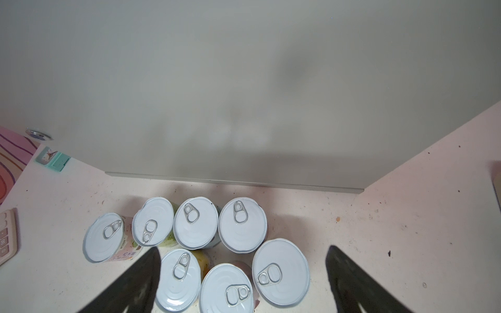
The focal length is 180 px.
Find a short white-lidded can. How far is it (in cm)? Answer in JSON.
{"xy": [242, 226], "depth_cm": 26.4}
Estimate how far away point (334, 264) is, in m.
0.086
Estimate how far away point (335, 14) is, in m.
0.083
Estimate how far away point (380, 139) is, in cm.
16.5
